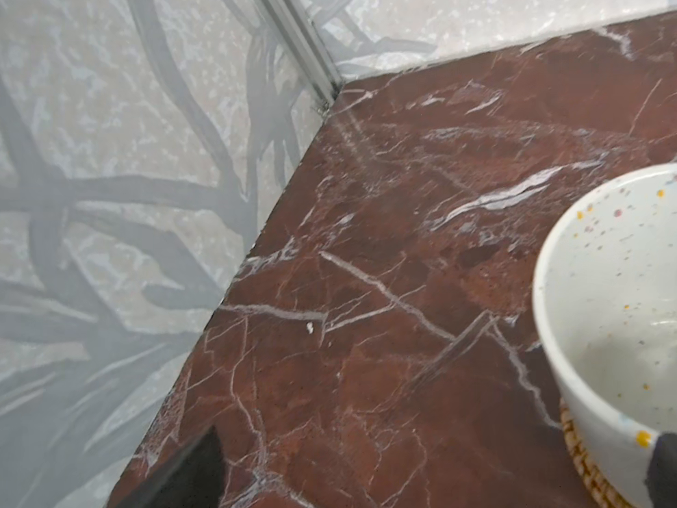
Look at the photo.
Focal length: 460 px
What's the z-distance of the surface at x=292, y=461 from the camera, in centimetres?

about 27.6 cm

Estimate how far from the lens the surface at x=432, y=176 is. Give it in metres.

about 0.355 m

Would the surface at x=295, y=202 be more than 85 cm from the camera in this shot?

nope

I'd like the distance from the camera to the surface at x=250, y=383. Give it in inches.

about 12.9 in

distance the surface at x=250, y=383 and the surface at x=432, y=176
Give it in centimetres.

about 18.7 cm

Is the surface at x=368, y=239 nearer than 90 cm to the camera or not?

yep

